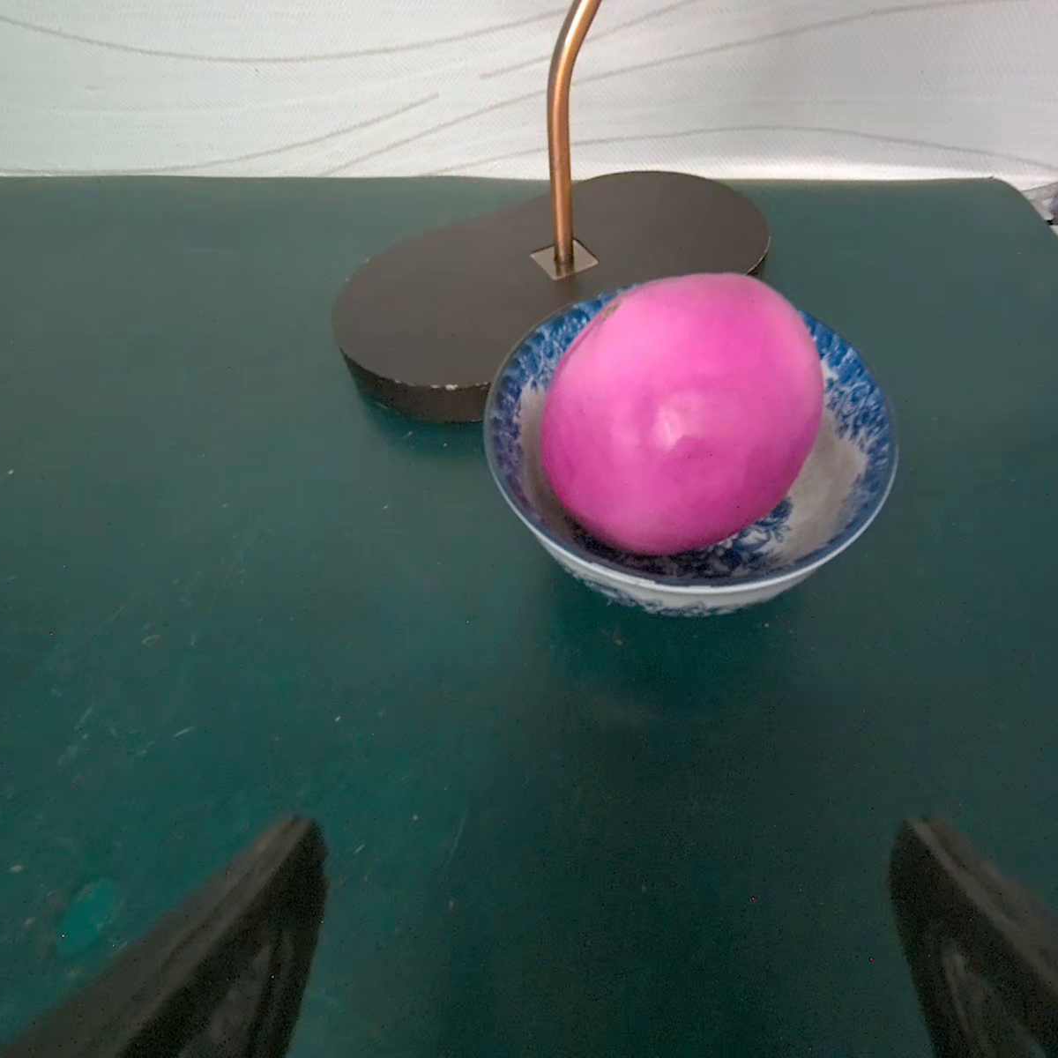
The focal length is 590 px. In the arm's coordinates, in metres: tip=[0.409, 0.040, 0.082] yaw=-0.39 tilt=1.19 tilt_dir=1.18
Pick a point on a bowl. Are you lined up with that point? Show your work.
Bowl: at (685, 592)
Going straight down, the gripper lands at: (593, 936)
Offset right in the picture ≈ 0.023 m
Offset up in the picture ≈ 0.063 m
Picture right, in the arm's axes = (cos(yaw), sin(yaw)) = (cos(-0.39), sin(-0.39)) = (0.925, -0.380)
Picture up, in the arm's axes = (-sin(yaw), cos(yaw)) = (0.380, 0.925)
Move = offset right × picture right + offset up × picture up = 0.023 × (0.925, -0.380) + 0.063 × (0.380, 0.925) = (0.045, 0.050) m
New position = tip + move = (0.409, 0.040) + (0.045, 0.050) = (0.454, 0.090) m
Distance to move = √(0.045² + 0.050²) = 0.067 m
Lined up (within 0.02 m)? 0.067 ≥ 0.02, so no
